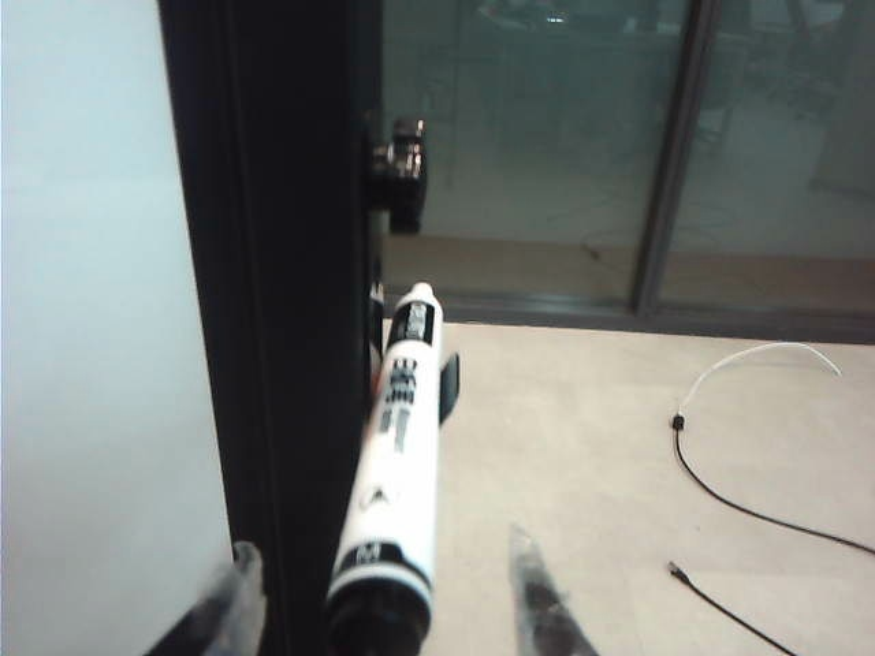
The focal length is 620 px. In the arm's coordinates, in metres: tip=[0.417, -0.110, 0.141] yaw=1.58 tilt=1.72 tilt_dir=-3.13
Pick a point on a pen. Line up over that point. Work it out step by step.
Pen: at (394, 479)
Spot straight below the gripper: (387, 568)
Offset right in the image ≈ -0.001 m
Offset up in the image ≈ 0.013 m
Image right, in the arm's axes = (cos(yaw), sin(yaw)) = (cos(1.58), sin(1.58)) = (-0.009, 1.000)
Image up, in the arm's axes = (-sin(yaw), cos(yaw)) = (-1.000, -0.009)
Move = offset right * image right + offset up * image up = -0.001 * (-0.009, 1.000) + 0.013 * (-1.000, -0.009) = (-0.013, -0.001) m
Goal = tip + move = (0.417, -0.110) + (-0.013, -0.001) = (0.404, -0.111) m
Distance to move = sqrt((-0.013)^2 + (-0.001)^2) = 0.013 m
Lined up before moving (within 0.02 m)? 0.013 < 0.02, so yes
